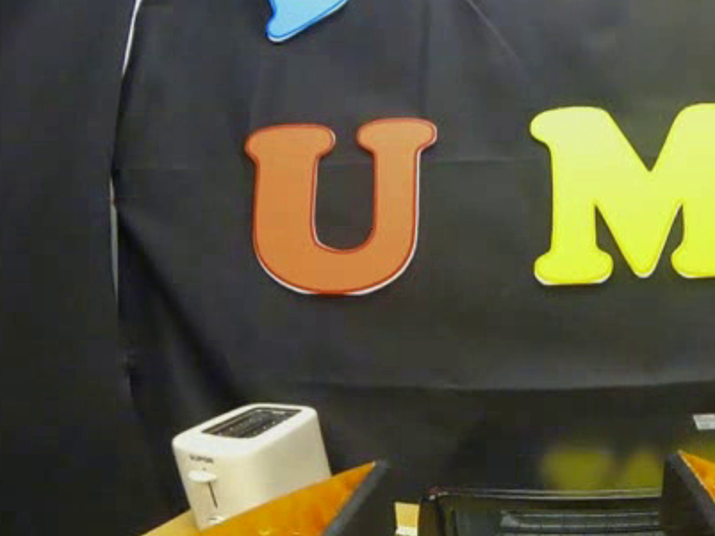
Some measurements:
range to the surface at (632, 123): 0.728 meters
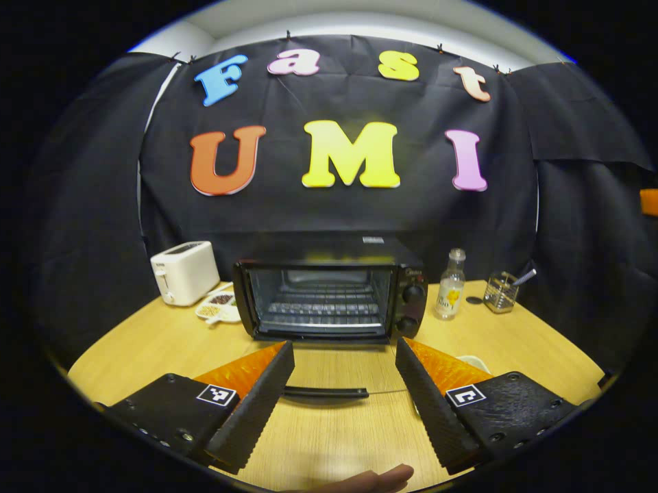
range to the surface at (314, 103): 0.652 meters
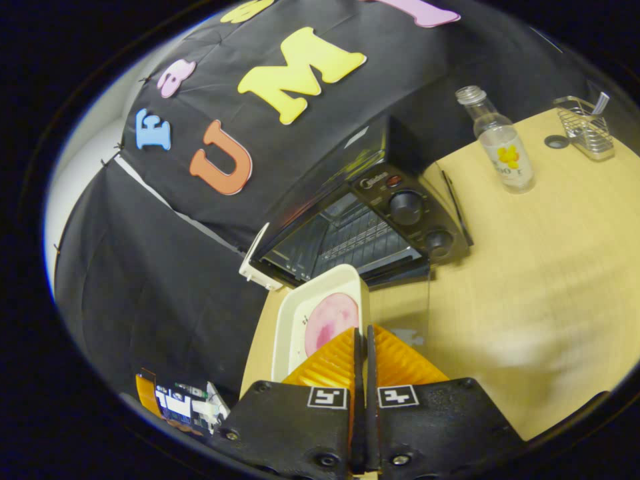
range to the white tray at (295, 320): 0.244 meters
